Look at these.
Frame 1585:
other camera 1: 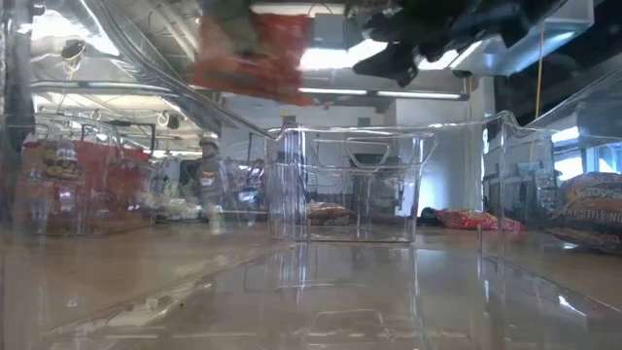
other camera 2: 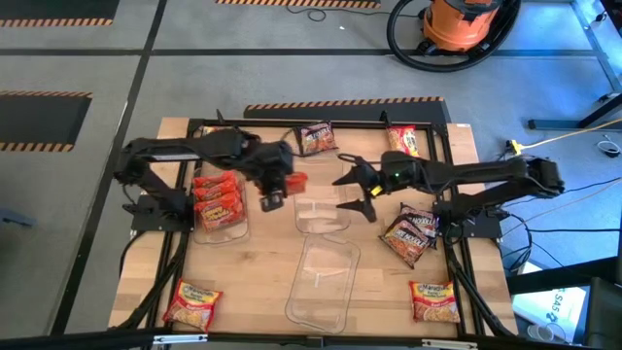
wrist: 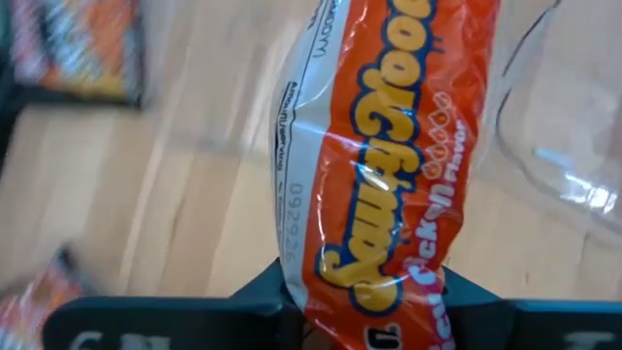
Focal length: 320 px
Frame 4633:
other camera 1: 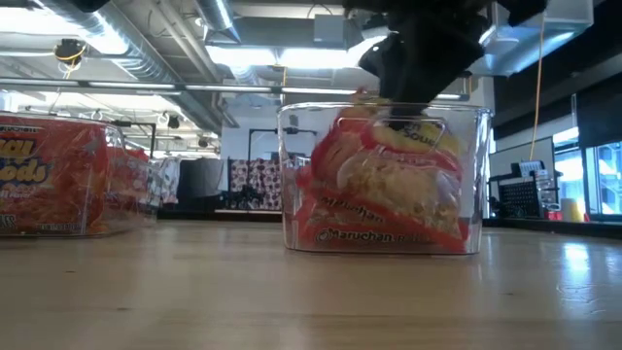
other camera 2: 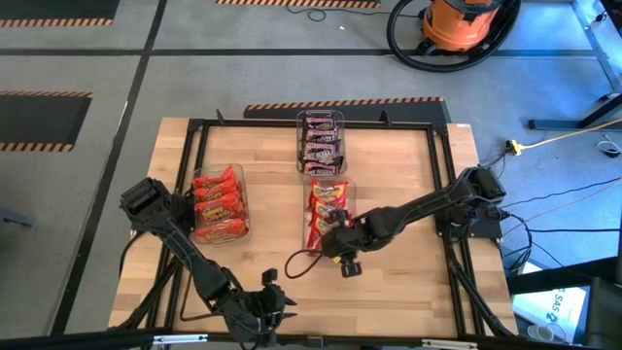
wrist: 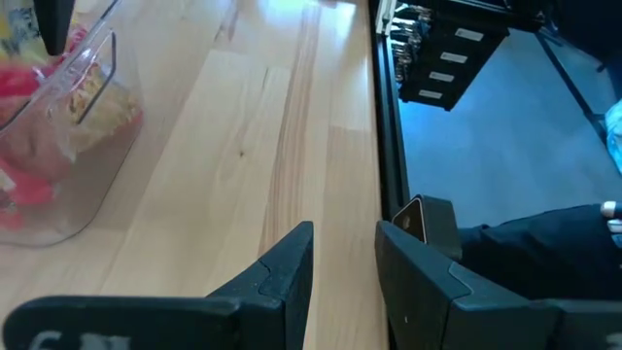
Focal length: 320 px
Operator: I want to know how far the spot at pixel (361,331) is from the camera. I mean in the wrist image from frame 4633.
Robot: The spot at pixel (361,331) sits about 216 mm away.
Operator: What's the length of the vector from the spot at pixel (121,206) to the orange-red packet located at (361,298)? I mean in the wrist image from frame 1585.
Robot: approx 338 mm
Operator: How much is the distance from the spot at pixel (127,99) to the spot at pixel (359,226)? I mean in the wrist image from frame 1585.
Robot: Around 331 mm, point to point.
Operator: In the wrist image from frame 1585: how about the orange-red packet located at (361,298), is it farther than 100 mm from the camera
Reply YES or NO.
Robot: NO
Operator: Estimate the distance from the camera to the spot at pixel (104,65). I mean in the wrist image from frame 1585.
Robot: Approximately 301 mm.
